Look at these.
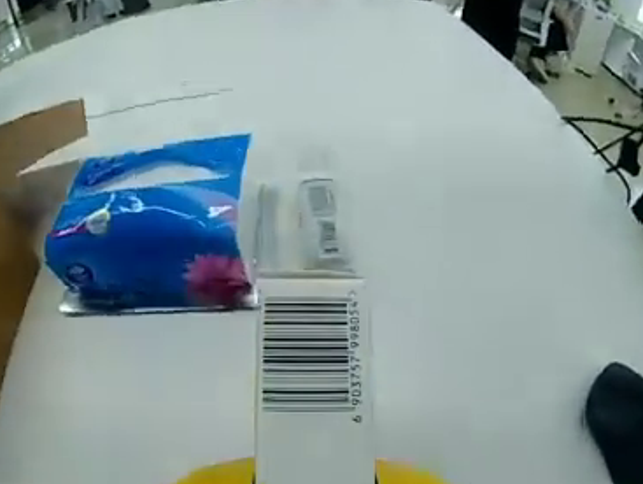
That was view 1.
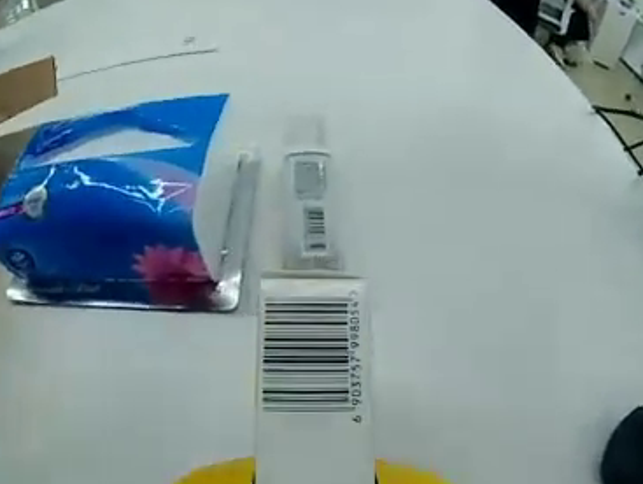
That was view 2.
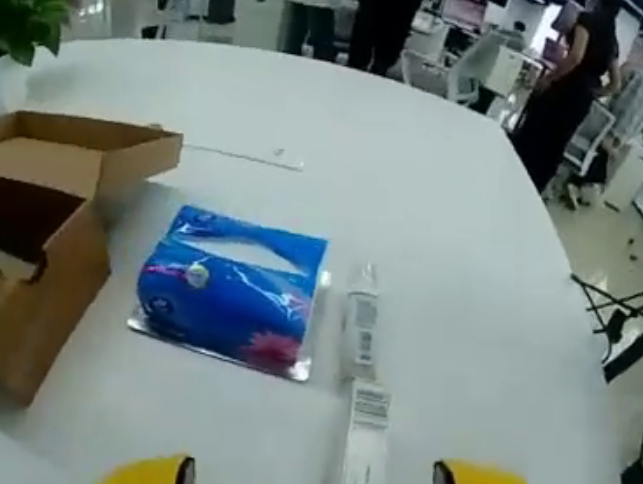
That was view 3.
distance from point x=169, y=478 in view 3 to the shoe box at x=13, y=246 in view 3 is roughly 36.9 centimetres
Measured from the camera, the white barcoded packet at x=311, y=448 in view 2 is 7.0 centimetres away.
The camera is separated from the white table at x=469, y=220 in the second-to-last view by 22.1 centimetres.
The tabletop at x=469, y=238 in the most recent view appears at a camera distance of 47.6 centimetres.
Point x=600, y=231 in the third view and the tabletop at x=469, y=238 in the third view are 298.3 centimetres apart.
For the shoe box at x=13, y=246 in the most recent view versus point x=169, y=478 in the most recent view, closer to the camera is point x=169, y=478 in the most recent view.
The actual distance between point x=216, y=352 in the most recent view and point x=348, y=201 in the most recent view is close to 26.4 centimetres.
